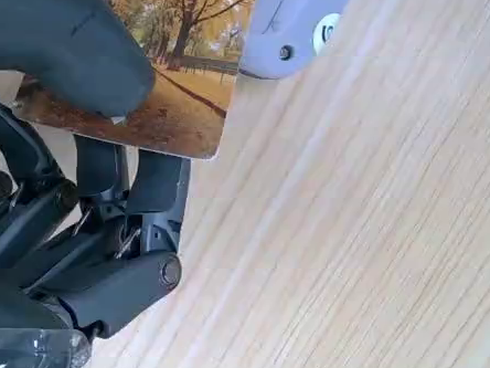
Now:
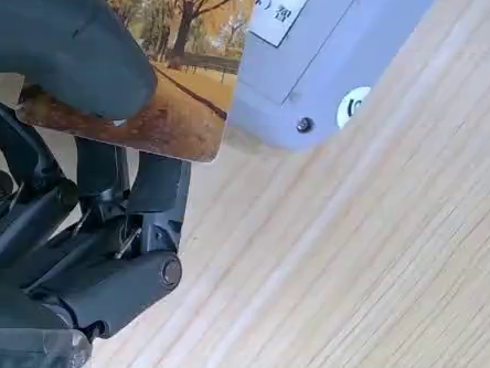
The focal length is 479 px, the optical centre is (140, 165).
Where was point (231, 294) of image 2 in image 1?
[236, 224]
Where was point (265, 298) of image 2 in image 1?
[267, 225]
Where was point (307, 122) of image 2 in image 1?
[287, 50]
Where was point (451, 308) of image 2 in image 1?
[431, 215]
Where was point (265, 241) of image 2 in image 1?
[261, 171]
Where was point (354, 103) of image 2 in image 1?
[327, 28]
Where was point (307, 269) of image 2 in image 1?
[301, 192]
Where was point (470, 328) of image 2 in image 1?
[449, 232]
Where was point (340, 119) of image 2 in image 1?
[316, 44]
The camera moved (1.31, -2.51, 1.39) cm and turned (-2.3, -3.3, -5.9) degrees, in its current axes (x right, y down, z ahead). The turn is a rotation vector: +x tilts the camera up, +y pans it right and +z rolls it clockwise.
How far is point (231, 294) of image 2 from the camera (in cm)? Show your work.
In image 1: (236, 224)
Lens distortion: small
Corrected for the turn = (236, 224) rotated by (2.3, 3.3, 5.9) degrees = (259, 216)
Shift in y = 216 − 294 = -78 px
Pixels from centre = 216 − 165 = 51 px
Depth = (focal length × move down − pixels from centre × move ahead) / shift = (479 × (-2.51) − 51 × 1.39) / (-78) = (-1202.29 − 70.89) / (-78) = -1273.18 / (-78) = 16.3 cm
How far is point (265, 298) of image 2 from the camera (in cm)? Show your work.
In image 1: (267, 225)
Lens distortion: small
Corrected for the turn = (267, 225) rotated by (2.3, 3.3, 5.9) degrees = (290, 221)
Shift in y = 221 − 298 = -77 px
Pixels from centre = 221 − 165 = 56 px
Depth = (focal length × move down − pixels from centre × move ahead) / shift = (479 × (-2.51) − 56 × 1.39) / (-77) = (-1202.29 − 77.84) / (-77) = -1280.13 / (-77) = 16.6 cm
